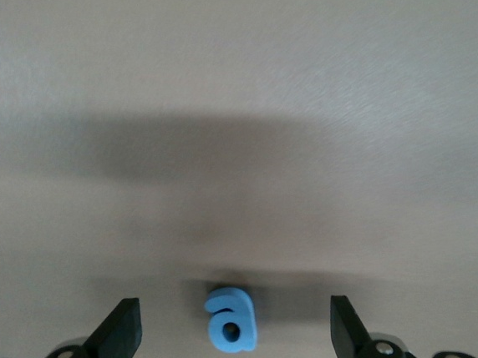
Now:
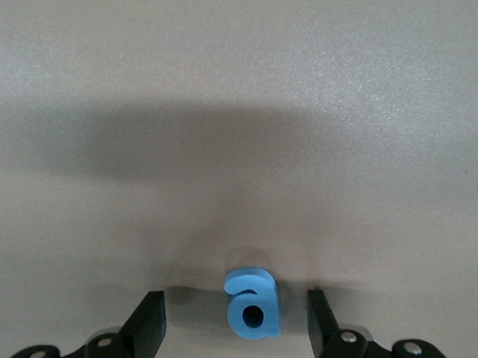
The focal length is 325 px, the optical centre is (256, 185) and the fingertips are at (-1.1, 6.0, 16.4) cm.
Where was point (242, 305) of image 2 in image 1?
[221, 322]
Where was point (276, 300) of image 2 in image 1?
[253, 314]
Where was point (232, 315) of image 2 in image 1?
[213, 330]
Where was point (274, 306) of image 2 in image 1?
[250, 322]
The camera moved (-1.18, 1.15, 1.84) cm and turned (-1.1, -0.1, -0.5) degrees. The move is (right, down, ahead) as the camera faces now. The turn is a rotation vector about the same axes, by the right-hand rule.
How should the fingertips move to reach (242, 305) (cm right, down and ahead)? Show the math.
Same point in image 1: (221, 322)
Lens distortion: small
Corrected for the turn = (221, 322) rotated by (1.1, 0.1, 0.5) degrees = (221, 314)
Shift in x = 221 − 242 = -21 px
Pixels from centre = 221 − 256 = -35 px
Depth = (focal length × move right − pixels from centre × move ahead) / shift = (325 × (-1.18) − (-35) × 1.84) / (-21) = (-383.5 − (-64.4)) / (-21) = -319.1 / (-21) = 15.2 cm
Right of the camera = (x − centre x) × depth / focal length = (242 − 256) × 15.2 / 325 = -0.7 cm
Down from the camera = (y − centre y) × depth / focal length = (305 − 185) × 15.2 / 325 = 5.6 cm
From the fingertips = (right, down, depth) − fingertips = (-0.7, 5.6, 15.2) − (-1.1, 6.0, 16.4) = (0.4, -0.4, -1.2) cm
Would closing now pinch that exact spot? yes
